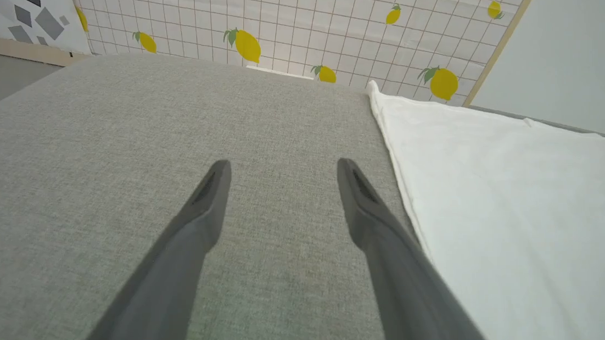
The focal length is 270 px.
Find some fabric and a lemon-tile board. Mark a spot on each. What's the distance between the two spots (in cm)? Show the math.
Fabric: at (511, 182), depth ≈ 20.9 cm
Lemon-tile board: at (399, 23), depth ≈ 70.4 cm
Gap across the image ≈ 38.6 cm
Depth gap = 70.4 - 20.9 = 49.5 cm
Total distance = sqrt(gap across the image^2 + depth gap^2) = sqrt(38.6^2 + 49.5^2) = 62.8 cm
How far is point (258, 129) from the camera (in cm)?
23.8
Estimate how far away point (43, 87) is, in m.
0.270
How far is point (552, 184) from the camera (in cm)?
21.2
